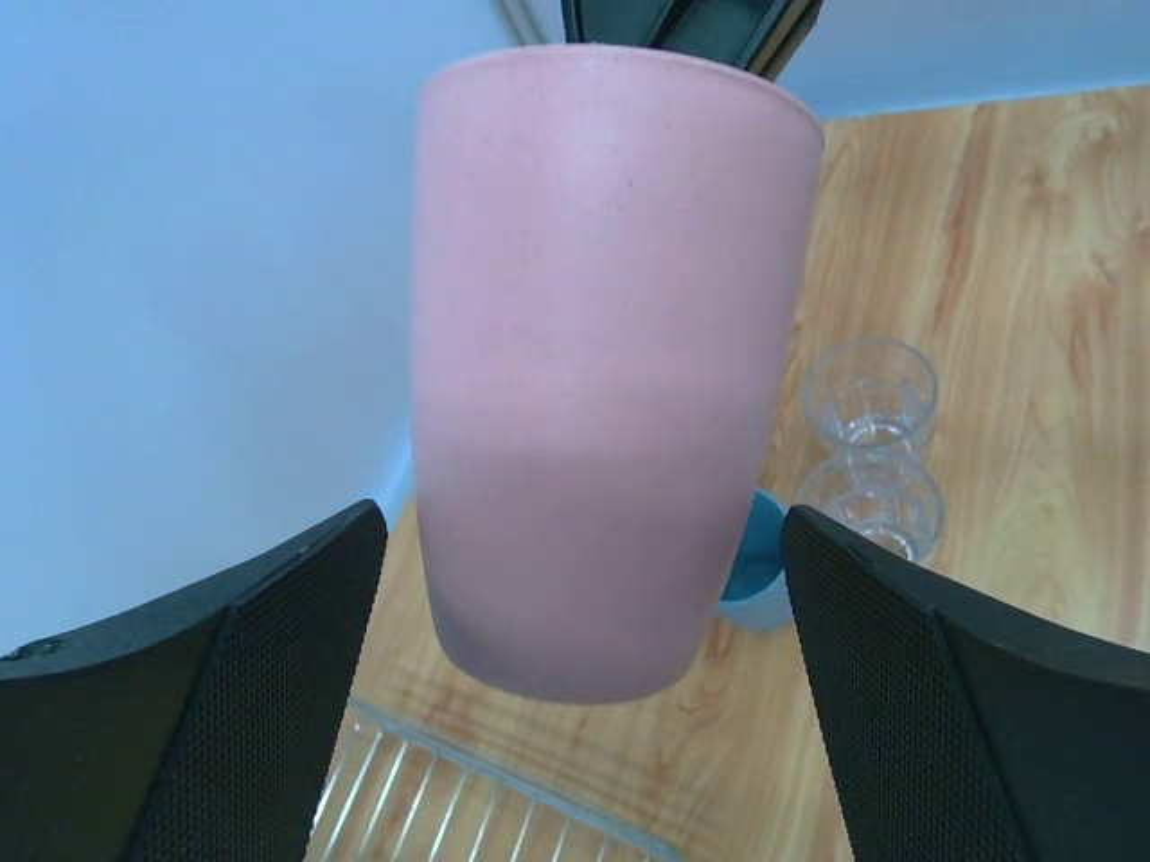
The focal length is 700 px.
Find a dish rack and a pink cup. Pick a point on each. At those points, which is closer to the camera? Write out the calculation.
Dish rack: pixel (408, 798), depth ≈ 53.8 cm
Pink cup: pixel (617, 196), depth ≈ 10.3 cm
Depths: 10.3 < 53.8
Answer: pink cup
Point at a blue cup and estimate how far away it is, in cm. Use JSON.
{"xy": [757, 602], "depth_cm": 40.8}
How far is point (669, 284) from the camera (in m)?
0.109
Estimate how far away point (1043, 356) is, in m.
0.504
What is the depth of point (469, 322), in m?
0.114
